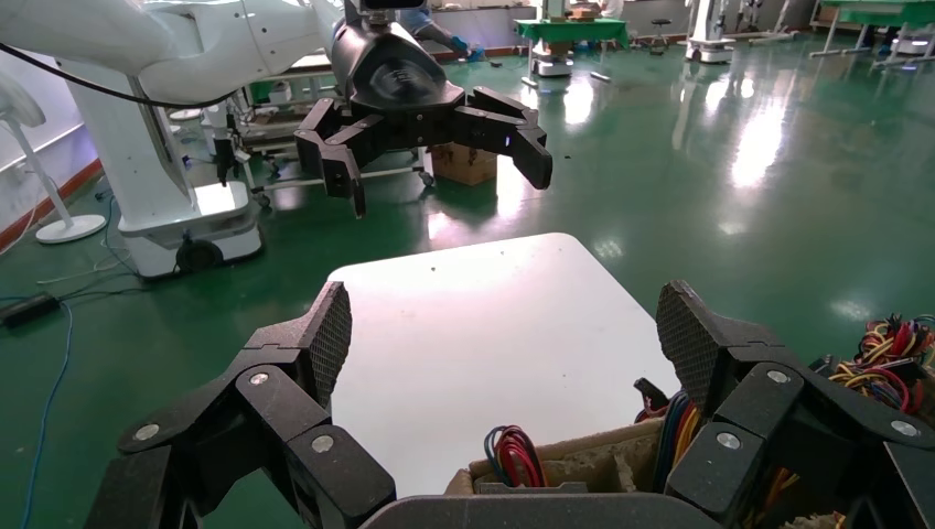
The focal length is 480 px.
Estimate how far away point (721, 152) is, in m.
3.57
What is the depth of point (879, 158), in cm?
337.8
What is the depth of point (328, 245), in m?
2.58
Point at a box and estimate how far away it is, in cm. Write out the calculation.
Position in the image: (462, 164)
Endpoints: (432, 157), (497, 173)
Apparent span = √((497 - 432)² + (173 - 157)²) = 67 px
True span ≈ 45.1 cm
Depth = focal length · true span / apparent span = 480 · 45.1 / 67 = 323.1 cm
